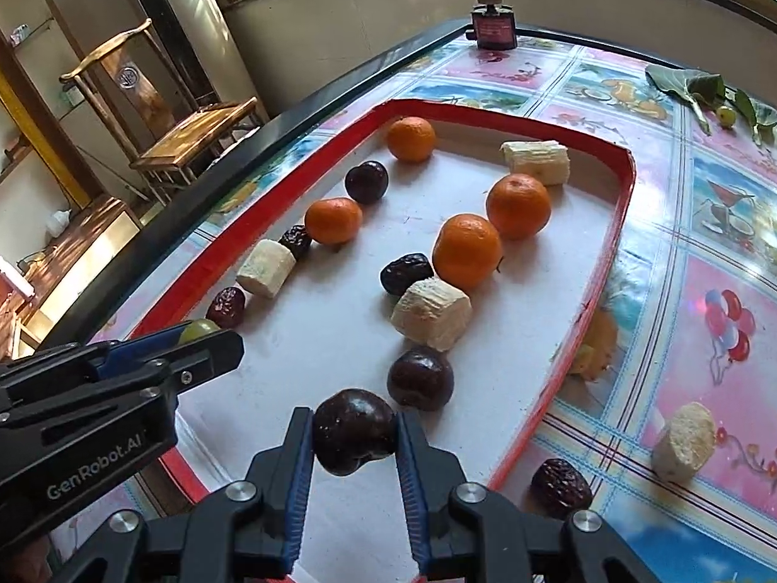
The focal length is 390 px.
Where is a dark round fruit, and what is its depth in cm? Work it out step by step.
Location: (353, 423)
Edge pixels: (335, 394), (367, 461)
Apparent size = √((367 - 335)² + (461 - 394)²) = 74 px
Physical size ≈ 2.2 cm
Depth = focal length × physical size / apparent size = 390 × 2.2 / 74 = 11.6 cm
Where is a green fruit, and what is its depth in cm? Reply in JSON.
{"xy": [206, 326], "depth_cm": 16.7}
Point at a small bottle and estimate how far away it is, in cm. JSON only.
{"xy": [493, 19], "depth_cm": 35.4}
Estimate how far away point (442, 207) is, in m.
0.231
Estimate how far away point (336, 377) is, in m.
0.185
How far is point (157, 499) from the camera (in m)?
0.170
